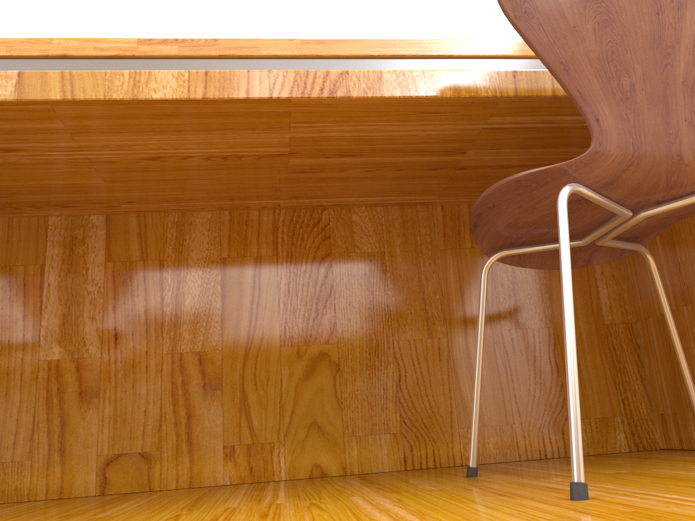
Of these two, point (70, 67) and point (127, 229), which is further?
point (70, 67)

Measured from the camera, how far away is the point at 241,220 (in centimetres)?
130

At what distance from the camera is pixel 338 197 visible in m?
1.27

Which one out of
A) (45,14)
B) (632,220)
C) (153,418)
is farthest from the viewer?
(45,14)

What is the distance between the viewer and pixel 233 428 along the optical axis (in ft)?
3.86

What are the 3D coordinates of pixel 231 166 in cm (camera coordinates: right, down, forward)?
(-21, -17, 109)

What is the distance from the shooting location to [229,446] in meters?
1.17

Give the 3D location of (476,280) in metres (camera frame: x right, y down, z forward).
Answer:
(0.28, 0.04, 1.31)

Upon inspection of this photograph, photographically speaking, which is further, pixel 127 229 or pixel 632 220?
pixel 127 229

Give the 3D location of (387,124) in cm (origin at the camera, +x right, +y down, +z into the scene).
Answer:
(6, -22, 98)

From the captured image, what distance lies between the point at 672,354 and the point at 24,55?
1.56 meters

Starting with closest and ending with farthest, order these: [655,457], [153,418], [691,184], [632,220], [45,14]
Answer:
[691,184]
[632,220]
[655,457]
[153,418]
[45,14]

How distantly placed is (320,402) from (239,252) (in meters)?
0.36

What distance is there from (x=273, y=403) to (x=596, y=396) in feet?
2.21

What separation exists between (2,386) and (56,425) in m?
0.13

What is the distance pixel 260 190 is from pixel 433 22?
3.96 meters

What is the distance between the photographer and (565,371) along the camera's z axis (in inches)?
50.2

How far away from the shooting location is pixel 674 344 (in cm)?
101

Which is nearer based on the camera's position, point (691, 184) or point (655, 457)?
point (691, 184)

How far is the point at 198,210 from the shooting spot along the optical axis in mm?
1285

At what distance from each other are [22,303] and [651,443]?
51.8 inches

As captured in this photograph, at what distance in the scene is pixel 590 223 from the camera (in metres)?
0.89

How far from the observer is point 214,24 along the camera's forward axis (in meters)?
4.83
